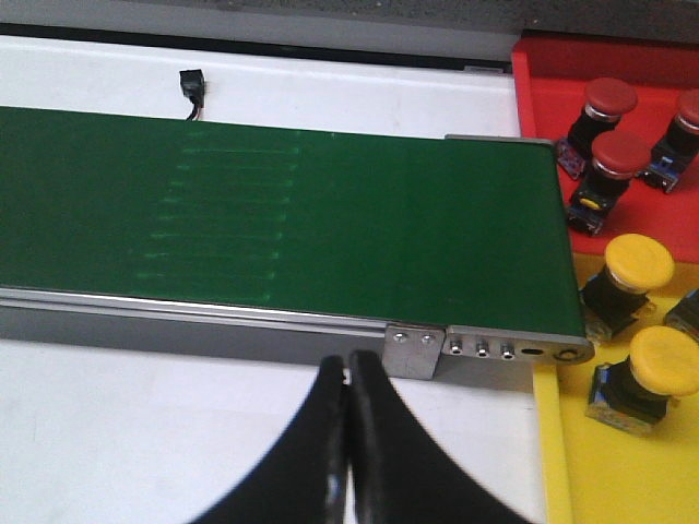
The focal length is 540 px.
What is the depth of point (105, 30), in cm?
56.2
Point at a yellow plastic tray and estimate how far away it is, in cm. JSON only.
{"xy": [607, 475], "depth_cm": 31.5}
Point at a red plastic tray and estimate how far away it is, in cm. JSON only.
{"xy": [554, 64], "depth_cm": 51.5}
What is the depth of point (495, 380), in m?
0.352
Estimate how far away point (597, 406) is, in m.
0.321
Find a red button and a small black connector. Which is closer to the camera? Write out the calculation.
Red button: pixel (609, 95), depth ~ 40.0 cm
Small black connector: pixel (192, 76), depth ~ 50.6 cm
Comparison: 40.0 < 50.6
Answer: red button
